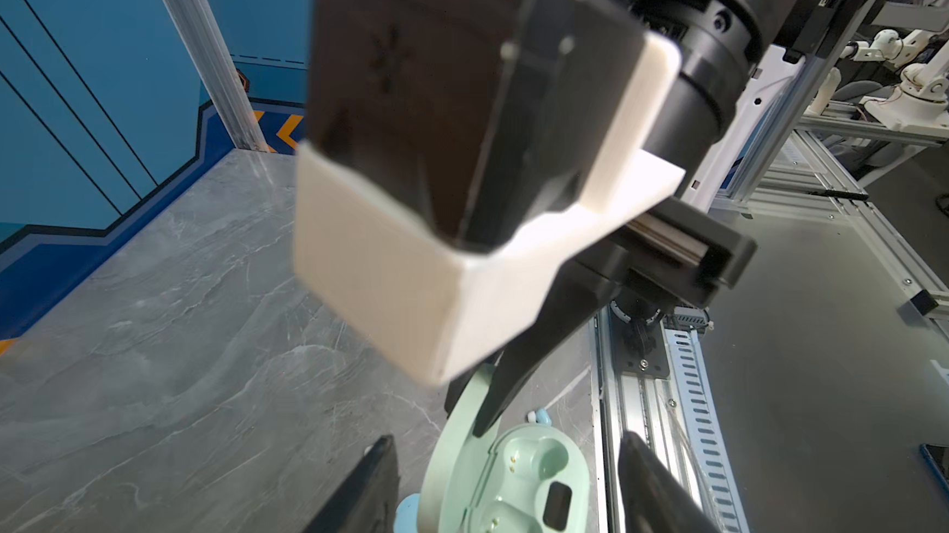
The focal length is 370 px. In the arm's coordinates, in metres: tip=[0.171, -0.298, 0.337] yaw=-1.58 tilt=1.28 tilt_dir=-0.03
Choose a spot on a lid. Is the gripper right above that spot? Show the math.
Lid: pixel (454, 467)
Spot straight below the gripper: (502, 512)
Error right in the image ≈ -0.017 m
Error up in the image ≈ 0.006 m
Image right, in the arm's axes = (cos(yaw), sin(yaw)) = (cos(-1.58), sin(-1.58)) = (-0.009, -1.000)
Image up, in the arm's axes = (-sin(yaw), cos(yaw)) = (1.000, -0.009)
Move = error right × image right + error up × image up = -0.017 × (-0.009, -1.000) + 0.006 × (1.000, -0.009) = (0.006, 0.017) m
Target = tip + move = (0.171, -0.298) + (0.006, 0.017) = (0.177, -0.281) m
Distance to move = √(0.006² + 0.017²) = 0.018 m
Lined up (within 0.02 m)? 0.018 < 0.02, so yes
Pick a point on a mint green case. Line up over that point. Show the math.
Mint green case: pixel (491, 477)
Spot straight below the gripper: (502, 512)
Error right in the image ≈ -0.005 m
Error up in the image ≈ 0.011 m
Image right, in the arm's axes = (cos(yaw), sin(yaw)) = (cos(-1.58), sin(-1.58)) = (-0.009, -1.000)
Image up, in the arm's axes = (-sin(yaw), cos(yaw)) = (1.000, -0.009)
Move = error right × image right + error up × image up = -0.005 × (-0.009, -1.000) + 0.011 × (1.000, -0.009) = (0.011, 0.005) m
Target = tip + move = (0.171, -0.298) + (0.011, 0.005) = (0.182, -0.293) m
Distance to move = √(0.011² + 0.005²) = 0.012 m
Lined up before moving (within 0.02 m)? 0.012 < 0.02, so yes
